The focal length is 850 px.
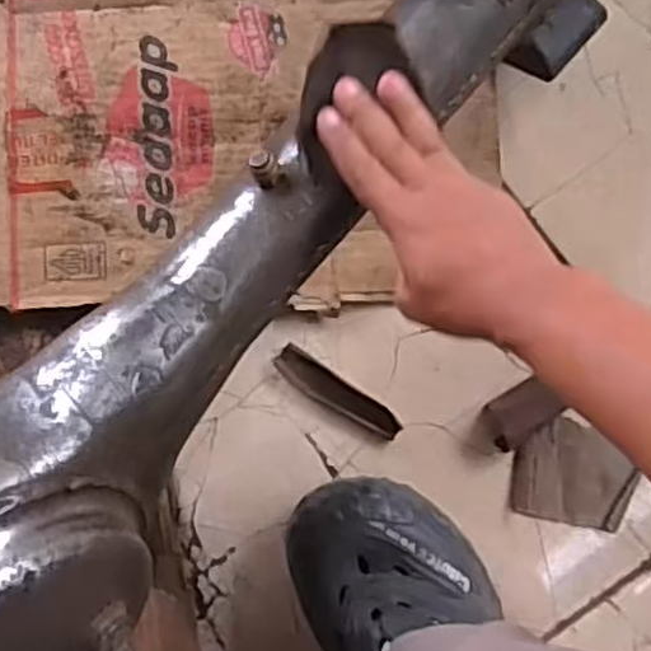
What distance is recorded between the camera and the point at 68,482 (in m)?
0.440

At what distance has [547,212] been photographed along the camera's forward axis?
638mm

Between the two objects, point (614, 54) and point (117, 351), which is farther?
point (614, 54)

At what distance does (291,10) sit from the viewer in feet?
2.024

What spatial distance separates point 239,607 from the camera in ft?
2.131

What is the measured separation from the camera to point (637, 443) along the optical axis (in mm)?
391

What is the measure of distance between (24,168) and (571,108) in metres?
0.402

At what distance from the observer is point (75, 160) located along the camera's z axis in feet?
1.991

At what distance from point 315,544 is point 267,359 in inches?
5.19

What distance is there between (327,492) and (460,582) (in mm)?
103

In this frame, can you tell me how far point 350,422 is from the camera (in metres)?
0.639

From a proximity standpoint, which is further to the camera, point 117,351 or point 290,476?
point 290,476

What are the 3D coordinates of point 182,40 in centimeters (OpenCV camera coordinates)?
(-10.7, -21.4, 61.3)

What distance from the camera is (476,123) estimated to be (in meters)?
0.623

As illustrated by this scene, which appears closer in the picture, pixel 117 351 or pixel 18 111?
pixel 117 351

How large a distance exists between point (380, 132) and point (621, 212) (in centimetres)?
23.9

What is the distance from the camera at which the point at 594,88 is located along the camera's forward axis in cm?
63.8

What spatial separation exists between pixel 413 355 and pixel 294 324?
89 millimetres

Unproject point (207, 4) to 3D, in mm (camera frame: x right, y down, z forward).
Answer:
(-89, -241, 614)

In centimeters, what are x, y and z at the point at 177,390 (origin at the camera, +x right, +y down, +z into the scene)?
(-8.6, 3.6, 48.5)

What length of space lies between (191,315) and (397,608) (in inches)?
9.33
